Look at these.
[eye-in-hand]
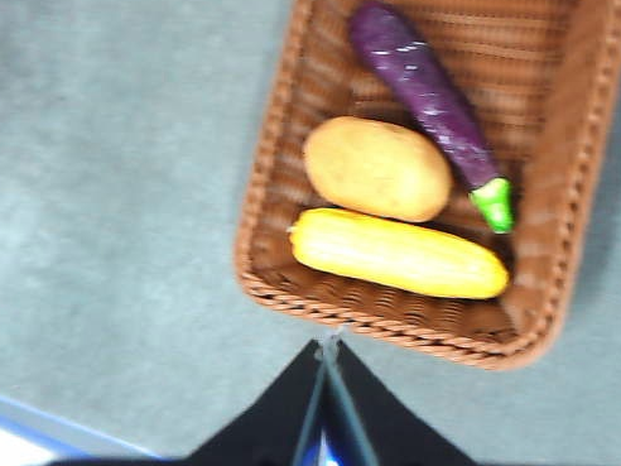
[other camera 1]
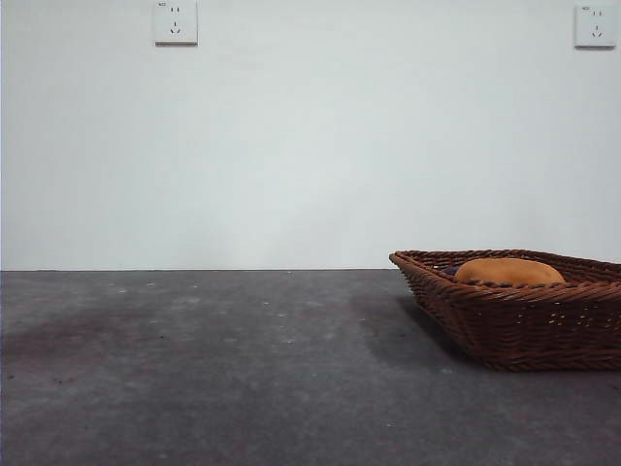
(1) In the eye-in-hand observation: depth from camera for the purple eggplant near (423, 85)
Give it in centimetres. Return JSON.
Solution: {"result_cm": 33.4}
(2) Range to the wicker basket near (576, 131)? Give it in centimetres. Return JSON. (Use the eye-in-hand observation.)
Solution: {"result_cm": 29.9}
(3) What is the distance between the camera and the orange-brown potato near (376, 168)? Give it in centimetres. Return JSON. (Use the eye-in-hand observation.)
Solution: {"result_cm": 31.9}
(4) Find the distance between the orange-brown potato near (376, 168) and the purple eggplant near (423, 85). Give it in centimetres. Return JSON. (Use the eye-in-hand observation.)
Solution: {"result_cm": 6.0}
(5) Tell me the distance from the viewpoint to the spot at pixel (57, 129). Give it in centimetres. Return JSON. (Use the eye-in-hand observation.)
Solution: {"result_cm": 49.2}
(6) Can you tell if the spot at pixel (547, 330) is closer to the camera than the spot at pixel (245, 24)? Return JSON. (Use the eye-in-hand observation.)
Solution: {"result": true}
